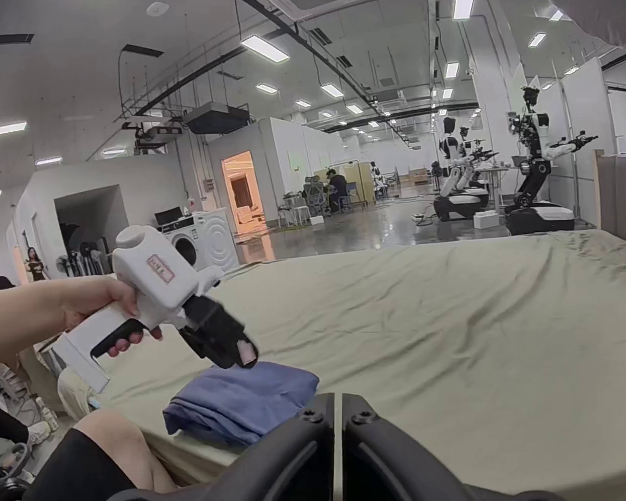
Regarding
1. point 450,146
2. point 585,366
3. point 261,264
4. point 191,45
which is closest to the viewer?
point 585,366

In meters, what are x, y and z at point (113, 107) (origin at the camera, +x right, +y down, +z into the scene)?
(-5.431, -3.967, 6.031)

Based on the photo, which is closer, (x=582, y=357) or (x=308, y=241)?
(x=582, y=357)

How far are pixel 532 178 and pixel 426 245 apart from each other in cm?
194.0

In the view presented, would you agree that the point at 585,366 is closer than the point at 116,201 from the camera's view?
Yes

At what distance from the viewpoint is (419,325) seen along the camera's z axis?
1.885ft

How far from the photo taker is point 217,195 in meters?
8.34

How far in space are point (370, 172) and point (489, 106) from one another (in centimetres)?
368.7

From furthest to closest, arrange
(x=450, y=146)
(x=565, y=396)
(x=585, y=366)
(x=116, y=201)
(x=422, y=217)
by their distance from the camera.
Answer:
(x=116, y=201), (x=422, y=217), (x=450, y=146), (x=585, y=366), (x=565, y=396)

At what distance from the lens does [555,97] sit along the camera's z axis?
2421 millimetres

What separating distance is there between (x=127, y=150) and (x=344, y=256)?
8.40m

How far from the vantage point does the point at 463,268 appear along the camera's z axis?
0.85m

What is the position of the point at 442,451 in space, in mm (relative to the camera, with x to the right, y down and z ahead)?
(153, 241, 263)

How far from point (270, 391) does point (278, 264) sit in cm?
106.8

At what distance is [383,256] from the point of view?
118.8 cm

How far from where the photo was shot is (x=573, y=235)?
2.947ft

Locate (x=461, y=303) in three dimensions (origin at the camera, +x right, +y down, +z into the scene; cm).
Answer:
(35.8, 12.2, 62.0)

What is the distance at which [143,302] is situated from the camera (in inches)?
12.39

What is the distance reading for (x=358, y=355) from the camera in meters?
0.52

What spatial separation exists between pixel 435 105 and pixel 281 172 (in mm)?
4957

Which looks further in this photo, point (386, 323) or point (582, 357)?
point (386, 323)

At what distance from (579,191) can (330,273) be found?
137.22 inches

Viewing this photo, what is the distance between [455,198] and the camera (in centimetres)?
389.5
